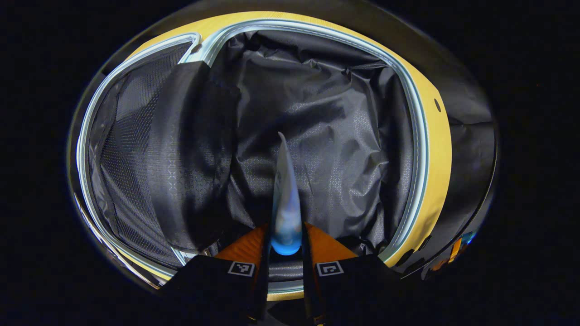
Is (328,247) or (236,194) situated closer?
(328,247)

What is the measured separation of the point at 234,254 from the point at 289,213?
0.05 meters

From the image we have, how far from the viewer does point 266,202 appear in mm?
152

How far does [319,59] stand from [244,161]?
0.623 feet

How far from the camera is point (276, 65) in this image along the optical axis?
14.4 centimetres

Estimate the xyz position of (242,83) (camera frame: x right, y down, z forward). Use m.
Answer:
(-0.053, -0.107, 0.136)

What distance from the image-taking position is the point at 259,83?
0.466 ft

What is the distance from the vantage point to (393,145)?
154mm

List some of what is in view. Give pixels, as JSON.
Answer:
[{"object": "open suitcase", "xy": [419, 136]}]

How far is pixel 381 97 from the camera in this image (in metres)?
0.16

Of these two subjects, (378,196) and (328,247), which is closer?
(328,247)

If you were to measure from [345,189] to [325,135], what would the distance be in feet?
0.27

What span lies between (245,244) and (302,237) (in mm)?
47

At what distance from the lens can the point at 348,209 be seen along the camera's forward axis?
0.571 ft

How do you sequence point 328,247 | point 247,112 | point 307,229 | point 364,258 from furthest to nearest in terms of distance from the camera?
point 247,112 → point 307,229 → point 328,247 → point 364,258

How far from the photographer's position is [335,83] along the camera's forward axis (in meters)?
0.16

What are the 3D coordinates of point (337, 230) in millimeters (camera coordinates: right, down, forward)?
(65, 98, 169)

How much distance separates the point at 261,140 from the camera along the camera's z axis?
14.8 centimetres
